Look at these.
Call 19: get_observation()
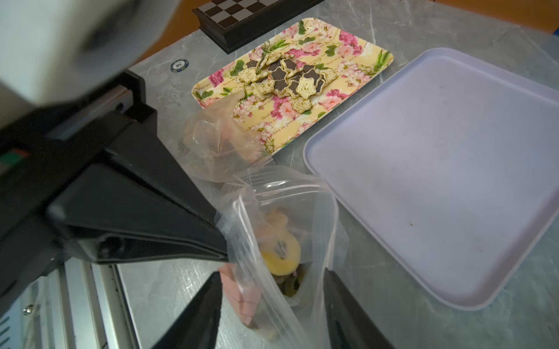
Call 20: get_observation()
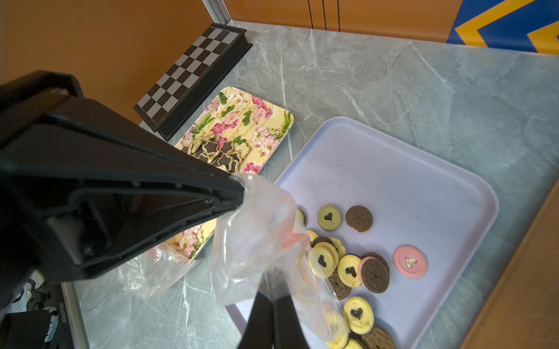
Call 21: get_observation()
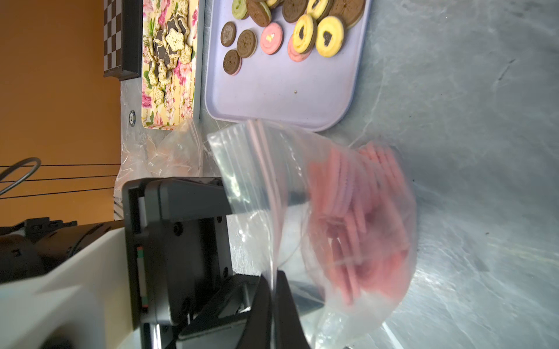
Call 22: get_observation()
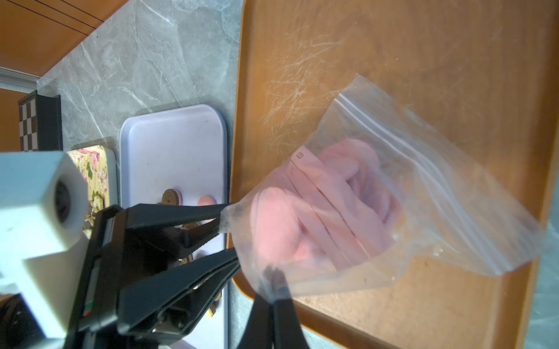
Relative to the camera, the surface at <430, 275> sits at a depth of 141 mm.
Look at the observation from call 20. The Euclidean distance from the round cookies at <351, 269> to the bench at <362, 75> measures 300 mm.
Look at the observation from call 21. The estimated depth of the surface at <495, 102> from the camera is 132 mm.
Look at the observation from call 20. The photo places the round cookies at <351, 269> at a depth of 219 mm.
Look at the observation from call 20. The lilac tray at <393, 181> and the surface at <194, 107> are 441 mm apart.
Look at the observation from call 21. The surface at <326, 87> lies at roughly 200 mm from the camera.
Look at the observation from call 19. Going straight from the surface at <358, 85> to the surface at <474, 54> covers 200 mm.
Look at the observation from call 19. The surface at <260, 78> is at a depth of 325 mm.
